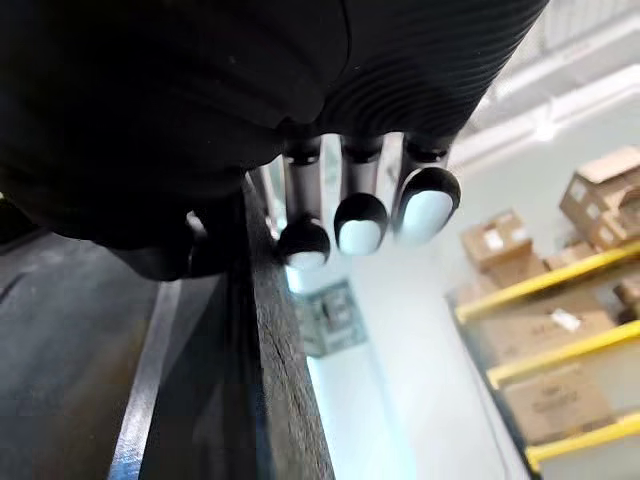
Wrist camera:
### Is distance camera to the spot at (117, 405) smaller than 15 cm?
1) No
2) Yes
2

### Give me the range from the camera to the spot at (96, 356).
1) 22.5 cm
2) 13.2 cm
2

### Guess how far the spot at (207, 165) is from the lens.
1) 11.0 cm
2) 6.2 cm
2

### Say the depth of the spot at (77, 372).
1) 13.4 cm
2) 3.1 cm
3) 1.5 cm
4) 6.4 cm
1

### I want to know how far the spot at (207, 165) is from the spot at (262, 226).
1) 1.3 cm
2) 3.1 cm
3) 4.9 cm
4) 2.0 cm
3

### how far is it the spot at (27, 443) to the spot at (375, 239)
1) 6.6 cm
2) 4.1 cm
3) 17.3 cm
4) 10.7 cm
3

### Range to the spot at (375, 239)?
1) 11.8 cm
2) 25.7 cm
1

